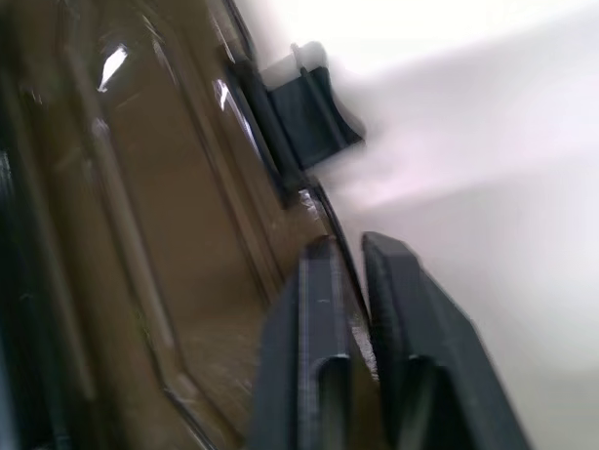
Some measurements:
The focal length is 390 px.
Operator: What depth does the camera see the spot at pixel (11, 214) at (inches)?
Robot: 3.6 inches.
Operator: What's the depth to the spot at pixel (408, 108) (inches)?
Robot: 4.5 inches.
Operator: From this vantage point, how far off is the spot at pixel (392, 266) (inches)?
Robot: 2.8 inches.
